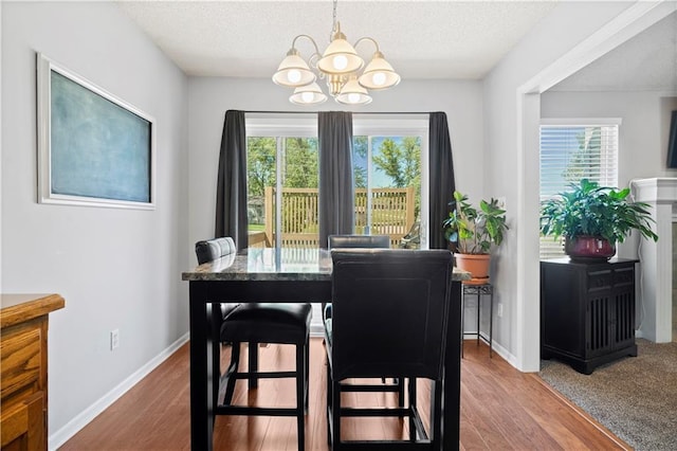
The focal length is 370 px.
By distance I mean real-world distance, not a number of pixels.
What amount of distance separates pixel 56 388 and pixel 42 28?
6.05 ft

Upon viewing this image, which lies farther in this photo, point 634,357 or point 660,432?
point 634,357

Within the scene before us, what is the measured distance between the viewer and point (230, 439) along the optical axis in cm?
201

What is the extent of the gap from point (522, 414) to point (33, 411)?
7.97 ft

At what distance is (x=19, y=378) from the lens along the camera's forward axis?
0.83 m

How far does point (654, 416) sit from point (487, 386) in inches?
37.1

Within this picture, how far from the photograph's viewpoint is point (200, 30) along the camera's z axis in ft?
9.23

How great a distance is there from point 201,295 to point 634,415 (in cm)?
262

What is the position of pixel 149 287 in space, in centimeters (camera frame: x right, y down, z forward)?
(-152, 50, 296)

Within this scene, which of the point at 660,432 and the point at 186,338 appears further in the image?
the point at 186,338

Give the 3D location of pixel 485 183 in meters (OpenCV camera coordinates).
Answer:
(1.49, -0.42, 3.76)

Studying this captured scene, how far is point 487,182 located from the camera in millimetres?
3695

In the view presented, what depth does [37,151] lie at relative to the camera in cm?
181

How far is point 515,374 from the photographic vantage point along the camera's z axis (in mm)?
2877

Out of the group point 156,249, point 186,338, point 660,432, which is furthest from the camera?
point 186,338

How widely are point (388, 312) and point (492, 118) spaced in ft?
9.20

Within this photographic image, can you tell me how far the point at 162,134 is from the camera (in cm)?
321

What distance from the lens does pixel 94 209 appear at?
7.39ft

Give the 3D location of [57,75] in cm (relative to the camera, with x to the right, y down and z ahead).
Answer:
(-148, -79, 195)

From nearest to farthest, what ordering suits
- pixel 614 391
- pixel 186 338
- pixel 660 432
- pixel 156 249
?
1. pixel 660 432
2. pixel 614 391
3. pixel 156 249
4. pixel 186 338

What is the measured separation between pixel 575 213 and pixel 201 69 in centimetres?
356

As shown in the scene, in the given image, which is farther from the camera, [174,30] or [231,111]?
[231,111]

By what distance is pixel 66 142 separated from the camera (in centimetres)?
202
